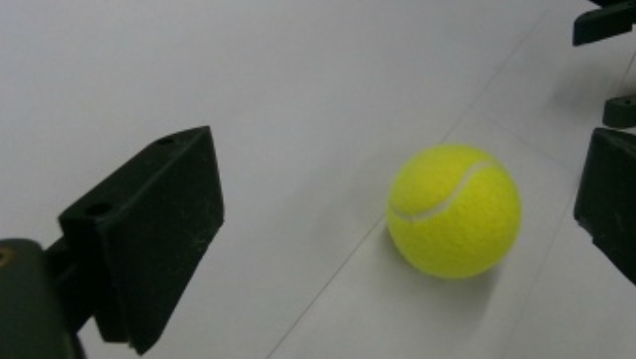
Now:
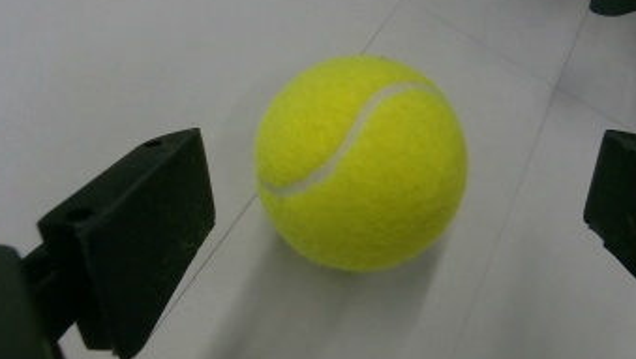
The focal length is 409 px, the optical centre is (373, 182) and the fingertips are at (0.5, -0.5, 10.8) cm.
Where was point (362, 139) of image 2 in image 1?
[465, 189]
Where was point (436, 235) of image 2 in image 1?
[501, 256]
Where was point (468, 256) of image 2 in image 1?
[515, 285]
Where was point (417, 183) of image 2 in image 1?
[494, 217]
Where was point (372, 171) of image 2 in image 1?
[470, 208]
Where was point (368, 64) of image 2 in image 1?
[466, 149]
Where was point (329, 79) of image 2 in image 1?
[445, 155]
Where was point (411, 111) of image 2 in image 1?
[492, 177]
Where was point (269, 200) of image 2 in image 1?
[400, 223]
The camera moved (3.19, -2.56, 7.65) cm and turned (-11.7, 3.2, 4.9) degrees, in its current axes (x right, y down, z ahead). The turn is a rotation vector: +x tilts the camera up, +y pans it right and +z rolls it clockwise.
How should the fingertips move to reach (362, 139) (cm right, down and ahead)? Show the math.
Same point in image 1: (465, 189)
Lens distortion: small
Without the rotation = (465, 189) rotated by (11.7, -3.2, -4.9) degrees = (439, 98)
Parallax in x = 439 − 362 = 77 px
Pixels from centre = 439 − 373 = 66 px
Depth = (focal length × move right − pixels from centre × move ahead) ÷ parallax = (409 × 3.19 − 66 × 7.65) ÷ 77 = (1304.71 − 504.9) ÷ 77 = 799.81 ÷ 77 = 10.4 cm
Right of the camera = (x − centre x) × depth ÷ focal length = (362 − 373) × 10.4 ÷ 409 = -0.3 cm
Down from the camera = (y − centre y) × depth ÷ focal length = (139 − 182) × 10.4 ÷ 409 = -1.1 cm
From the fingertips = (right, down, depth) − fingertips = (-0.3, -1.1, 10.4) − (0.5, -0.5, 10.8) = (-0.8, -0.6, -0.4) cm
Would closing now pinch that exact spot? yes
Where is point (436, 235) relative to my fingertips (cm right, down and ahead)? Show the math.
Same point in image 1: (501, 256)
Lens distortion: small
Without the rotation = (501, 256) rotated by (11.7, -3.2, -4.9) degrees = (477, 161)
Parallax in y = 161 − 235 = -74 px
Pixels from centre = 161 − 182 = -21 px
Depth = (focal length × move down − pixels from centre × move ahead) ÷ parallax = (409 × (-2.56) − (-21) × 7.65) ÷ (-74) = (-1047.04 − (-160.65)) ÷ (-74) = -886.39 ÷ (-74) = 12.0 cm
Right of the camera = (x − centre x) × depth ÷ focal length = (436 − 373) × 12.0 ÷ 409 = 1.8 cm
Down from the camera = (y − centre y) × depth ÷ focal length = (235 − 182) × 12.0 ÷ 409 = 1.6 cm
From the fingertips = (right, down, depth) − fingertips = (1.8, 1.6, 12.0) − (0.5, -0.5, 10.8) = (1.3, 2.1, 1.2) cm
Would closing now pinch that exact spot? no
